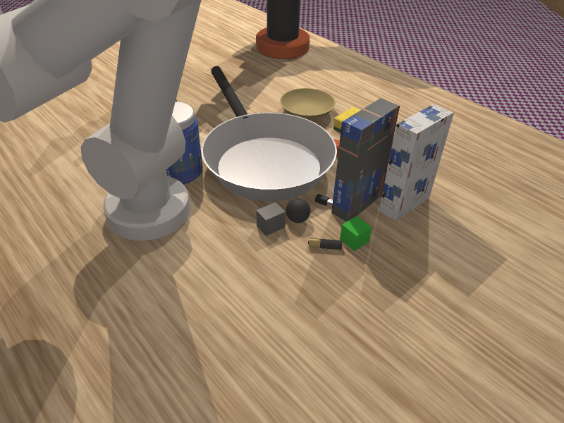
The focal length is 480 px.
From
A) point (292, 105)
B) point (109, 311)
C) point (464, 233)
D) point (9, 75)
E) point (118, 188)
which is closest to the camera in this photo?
point (9, 75)

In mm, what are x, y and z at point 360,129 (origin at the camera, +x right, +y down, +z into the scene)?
(108, -113, 660)

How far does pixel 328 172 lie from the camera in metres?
0.875

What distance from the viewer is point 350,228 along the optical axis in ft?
2.355

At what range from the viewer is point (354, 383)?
1.859ft

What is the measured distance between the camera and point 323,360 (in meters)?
0.588

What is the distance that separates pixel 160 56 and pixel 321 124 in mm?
514

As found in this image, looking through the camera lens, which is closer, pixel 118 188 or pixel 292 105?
pixel 118 188

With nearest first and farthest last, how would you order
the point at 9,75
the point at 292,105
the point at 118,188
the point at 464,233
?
the point at 9,75 → the point at 118,188 → the point at 464,233 → the point at 292,105

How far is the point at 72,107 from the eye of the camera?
3.383 ft

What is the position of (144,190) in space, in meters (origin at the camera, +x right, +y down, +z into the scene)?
(-0.201, -0.030, 0.704)

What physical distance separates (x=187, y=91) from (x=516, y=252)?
0.757 metres

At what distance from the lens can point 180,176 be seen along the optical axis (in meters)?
0.822

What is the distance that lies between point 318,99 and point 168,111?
0.506 m

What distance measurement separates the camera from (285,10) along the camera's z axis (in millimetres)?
1178

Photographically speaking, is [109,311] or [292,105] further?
[292,105]

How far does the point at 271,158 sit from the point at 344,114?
0.632 ft

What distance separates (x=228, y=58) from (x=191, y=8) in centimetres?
75.1

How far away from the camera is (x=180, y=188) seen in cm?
77.7

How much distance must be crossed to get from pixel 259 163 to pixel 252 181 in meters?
0.056

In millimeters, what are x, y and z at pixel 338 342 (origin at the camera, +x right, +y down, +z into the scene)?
(71, 166, 607)

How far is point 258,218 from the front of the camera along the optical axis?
0.747 m
